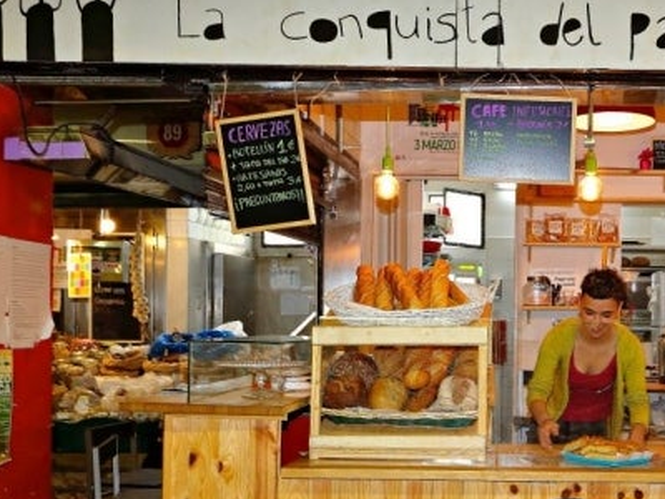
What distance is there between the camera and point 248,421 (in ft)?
12.0

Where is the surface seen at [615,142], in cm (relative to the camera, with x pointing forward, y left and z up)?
(776, -253, 96)

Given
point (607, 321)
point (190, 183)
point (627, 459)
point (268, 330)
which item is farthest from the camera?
point (268, 330)

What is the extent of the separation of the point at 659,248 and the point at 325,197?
3.48 metres

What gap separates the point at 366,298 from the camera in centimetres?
370

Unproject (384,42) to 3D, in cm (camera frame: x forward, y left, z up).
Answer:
(368, -22, 85)

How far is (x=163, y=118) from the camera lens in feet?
18.5

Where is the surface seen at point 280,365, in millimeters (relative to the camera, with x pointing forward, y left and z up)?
(3906, 226, -506)

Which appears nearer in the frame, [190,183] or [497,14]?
[497,14]

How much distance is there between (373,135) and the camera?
7.85 metres

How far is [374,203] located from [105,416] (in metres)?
2.83

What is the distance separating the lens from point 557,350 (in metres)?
4.69

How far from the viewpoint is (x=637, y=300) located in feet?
26.3

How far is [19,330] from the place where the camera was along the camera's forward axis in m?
4.28

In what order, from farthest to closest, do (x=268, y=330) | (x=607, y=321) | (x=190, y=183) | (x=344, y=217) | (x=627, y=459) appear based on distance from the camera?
(x=268, y=330) > (x=344, y=217) > (x=190, y=183) > (x=607, y=321) > (x=627, y=459)

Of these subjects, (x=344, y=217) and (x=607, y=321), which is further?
(x=344, y=217)

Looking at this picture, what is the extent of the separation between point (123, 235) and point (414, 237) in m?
2.79

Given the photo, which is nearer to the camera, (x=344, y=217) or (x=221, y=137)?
(x=221, y=137)

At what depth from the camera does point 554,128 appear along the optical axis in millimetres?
3789

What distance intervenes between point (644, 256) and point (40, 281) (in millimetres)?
5519

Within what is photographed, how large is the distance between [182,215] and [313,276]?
1414 millimetres

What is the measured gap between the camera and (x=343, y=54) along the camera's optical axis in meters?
3.71

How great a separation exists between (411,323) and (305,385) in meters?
0.70
